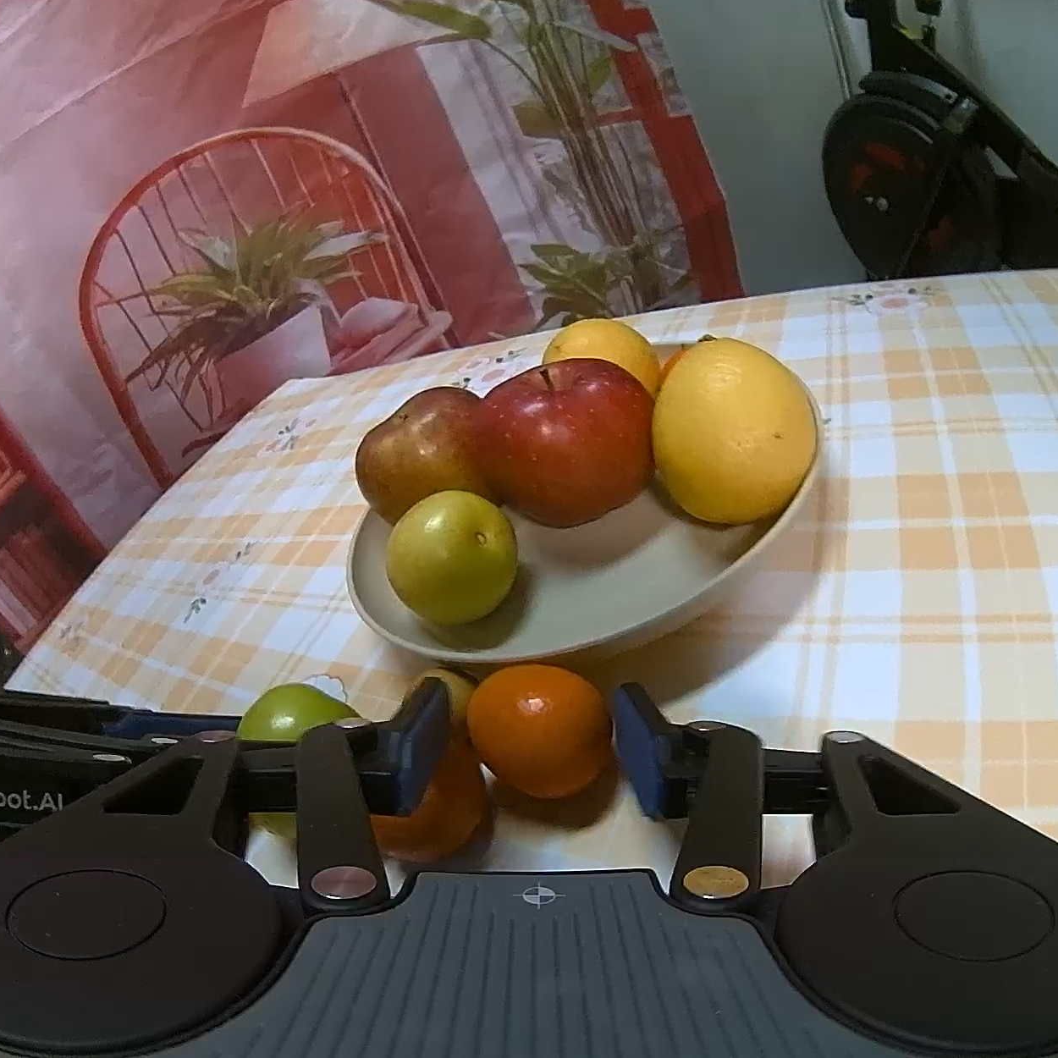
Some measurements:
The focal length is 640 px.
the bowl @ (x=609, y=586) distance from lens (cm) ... 22.0
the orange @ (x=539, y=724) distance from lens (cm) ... 15.0
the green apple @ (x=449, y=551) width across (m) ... 0.046
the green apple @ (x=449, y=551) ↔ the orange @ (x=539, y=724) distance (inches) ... 3.1
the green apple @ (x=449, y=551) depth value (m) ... 0.209
